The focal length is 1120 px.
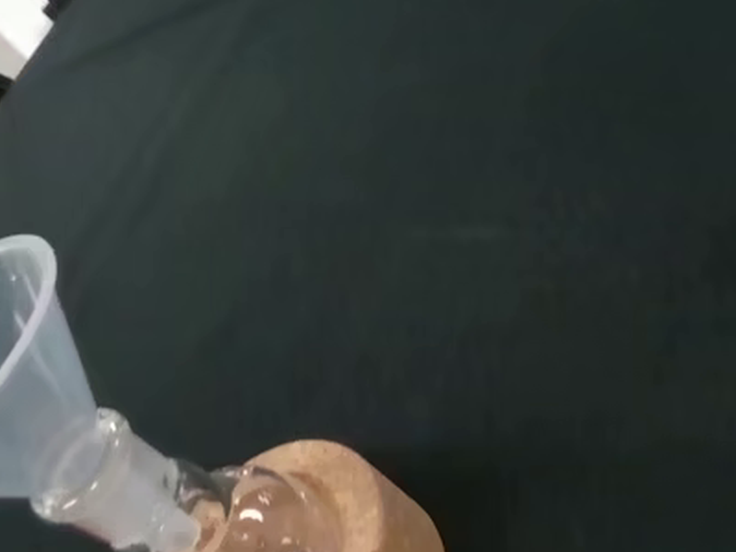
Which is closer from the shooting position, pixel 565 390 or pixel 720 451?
pixel 720 451

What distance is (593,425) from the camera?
0.947 ft

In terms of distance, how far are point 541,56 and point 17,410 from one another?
0.260 meters

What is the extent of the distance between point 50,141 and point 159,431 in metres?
0.320

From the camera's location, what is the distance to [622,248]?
323mm

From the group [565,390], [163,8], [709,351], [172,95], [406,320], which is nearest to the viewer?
[709,351]

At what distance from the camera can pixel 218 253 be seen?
467mm

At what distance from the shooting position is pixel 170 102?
0.604m

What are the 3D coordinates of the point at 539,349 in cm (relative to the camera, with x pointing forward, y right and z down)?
(31.7, 4.9, 2.1)

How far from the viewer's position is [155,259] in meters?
0.498

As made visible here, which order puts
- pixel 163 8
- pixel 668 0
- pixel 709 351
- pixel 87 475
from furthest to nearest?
pixel 163 8 → pixel 668 0 → pixel 709 351 → pixel 87 475

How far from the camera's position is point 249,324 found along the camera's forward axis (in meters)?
0.419

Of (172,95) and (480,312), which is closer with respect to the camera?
(480,312)

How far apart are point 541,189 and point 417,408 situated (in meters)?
0.085

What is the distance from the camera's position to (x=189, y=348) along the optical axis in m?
0.434

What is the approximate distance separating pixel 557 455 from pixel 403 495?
0.137 ft

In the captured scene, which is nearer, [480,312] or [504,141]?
[480,312]

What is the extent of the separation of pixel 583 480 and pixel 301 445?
3.02 inches

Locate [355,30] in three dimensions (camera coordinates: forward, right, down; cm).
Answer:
(52.3, -0.6, -11.4)

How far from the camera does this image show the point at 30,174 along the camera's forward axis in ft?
2.177

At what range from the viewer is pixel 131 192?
1.842 ft

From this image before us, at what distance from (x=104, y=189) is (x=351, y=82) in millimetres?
163

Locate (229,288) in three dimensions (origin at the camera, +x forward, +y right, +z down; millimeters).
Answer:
(444, -54, 5)
